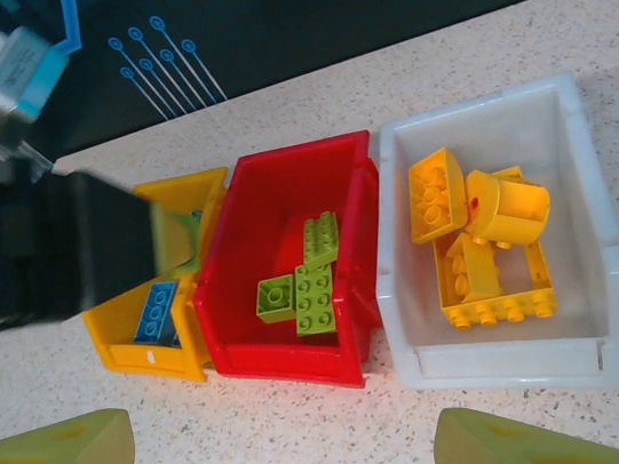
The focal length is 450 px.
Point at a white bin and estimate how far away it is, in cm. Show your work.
Position in the image: (530, 126)
Endpoints: (461, 104), (529, 386)
Span in pixels = sqrt((529 - 461)**2 + (386 - 104)**2) = 290 px
True span ~ 18.3 cm
Distance from the camera = focal length * true span / span in pixels = 450 * 18.3 / 290 = 28.4 cm
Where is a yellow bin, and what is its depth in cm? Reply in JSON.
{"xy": [112, 322], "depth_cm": 41.3}
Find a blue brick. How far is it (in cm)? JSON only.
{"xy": [156, 329], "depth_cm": 41.4}
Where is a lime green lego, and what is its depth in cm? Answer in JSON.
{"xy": [314, 282], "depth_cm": 35.6}
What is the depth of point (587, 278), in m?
0.258
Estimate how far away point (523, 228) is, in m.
0.262
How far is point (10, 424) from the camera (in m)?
0.492
